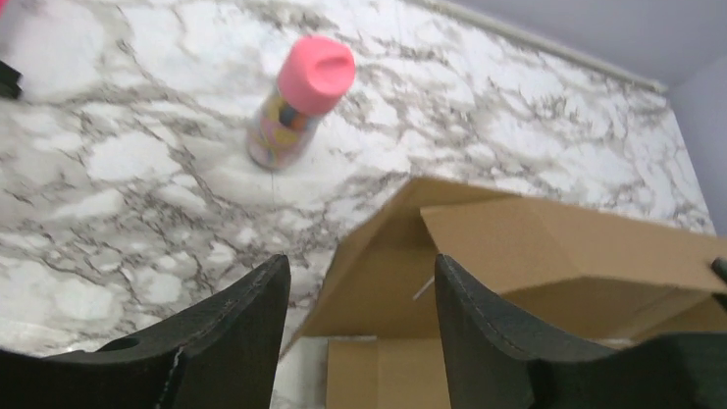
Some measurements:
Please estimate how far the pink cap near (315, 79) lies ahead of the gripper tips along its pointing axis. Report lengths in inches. 5.5
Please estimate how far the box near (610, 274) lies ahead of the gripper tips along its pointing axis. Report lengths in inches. 0.9
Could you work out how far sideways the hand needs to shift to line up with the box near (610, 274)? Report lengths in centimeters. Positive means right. 11.6
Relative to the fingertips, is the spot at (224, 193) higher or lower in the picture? higher
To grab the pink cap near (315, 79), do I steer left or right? left
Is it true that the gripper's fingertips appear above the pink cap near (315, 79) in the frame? no
